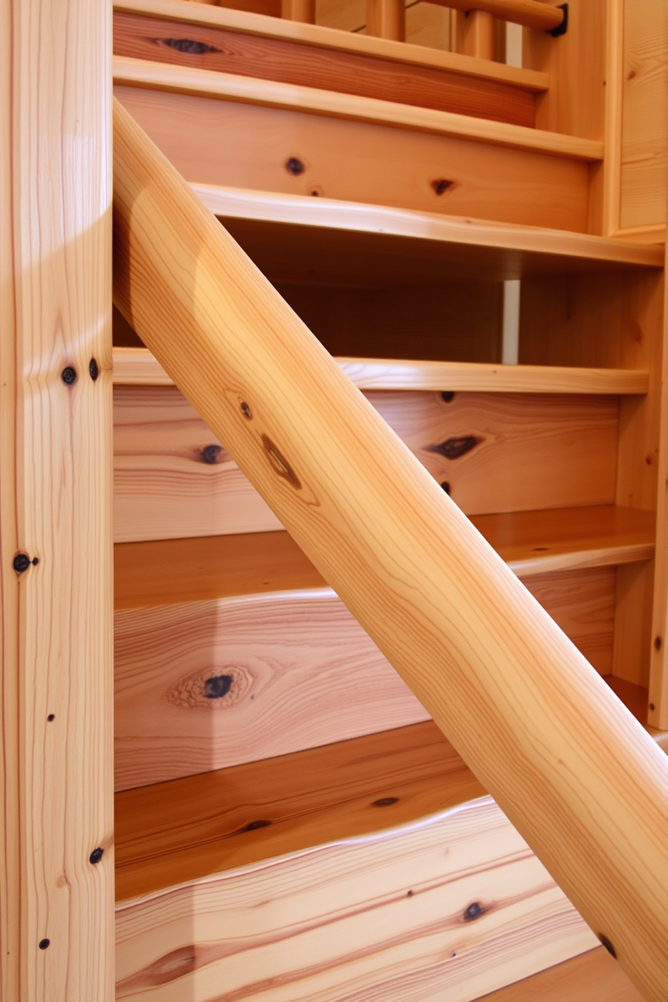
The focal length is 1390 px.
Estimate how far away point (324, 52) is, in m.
2.03
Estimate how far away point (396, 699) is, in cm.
180.0
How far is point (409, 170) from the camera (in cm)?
202.6
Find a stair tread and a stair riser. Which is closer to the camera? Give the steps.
Stair tread: at (294, 569), depth ≈ 172.3 cm
Stair riser: at (427, 423), depth ≈ 196.8 cm
Comparison: 172.3 < 196.8
Closer to the camera: stair tread
